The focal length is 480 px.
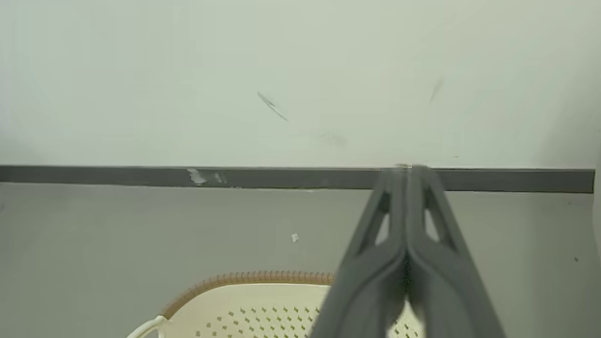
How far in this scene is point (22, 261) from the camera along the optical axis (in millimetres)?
880

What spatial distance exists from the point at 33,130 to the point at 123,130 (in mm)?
208

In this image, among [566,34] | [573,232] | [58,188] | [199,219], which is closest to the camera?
[566,34]

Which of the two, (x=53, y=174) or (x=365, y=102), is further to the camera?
(x=53, y=174)

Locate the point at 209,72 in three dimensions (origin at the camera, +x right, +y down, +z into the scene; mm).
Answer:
(-127, -139, 727)

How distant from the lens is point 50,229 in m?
0.928

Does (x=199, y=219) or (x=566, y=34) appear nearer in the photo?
(x=566, y=34)

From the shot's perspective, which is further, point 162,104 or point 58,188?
point 58,188

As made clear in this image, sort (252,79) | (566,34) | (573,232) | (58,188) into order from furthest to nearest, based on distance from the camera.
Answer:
(58,188) → (252,79) → (573,232) → (566,34)

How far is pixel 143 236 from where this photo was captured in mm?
842

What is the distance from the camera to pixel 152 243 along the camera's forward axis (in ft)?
2.704

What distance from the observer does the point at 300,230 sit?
0.751 meters

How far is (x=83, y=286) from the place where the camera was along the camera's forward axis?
2.595 feet

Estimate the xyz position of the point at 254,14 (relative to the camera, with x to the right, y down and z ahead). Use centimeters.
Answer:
(-5.6, -19.9, 63.2)

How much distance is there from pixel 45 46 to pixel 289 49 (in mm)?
408

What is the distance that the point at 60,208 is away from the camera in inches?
38.11

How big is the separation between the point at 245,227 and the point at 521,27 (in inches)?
19.94

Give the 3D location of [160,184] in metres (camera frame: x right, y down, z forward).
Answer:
(-0.251, 0.030, 0.939)

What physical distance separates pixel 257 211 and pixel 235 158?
0.316 feet

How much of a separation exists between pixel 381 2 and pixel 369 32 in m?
0.042

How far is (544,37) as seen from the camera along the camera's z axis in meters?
0.511

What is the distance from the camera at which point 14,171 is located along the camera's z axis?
107.8 centimetres

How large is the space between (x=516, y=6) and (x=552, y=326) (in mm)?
370
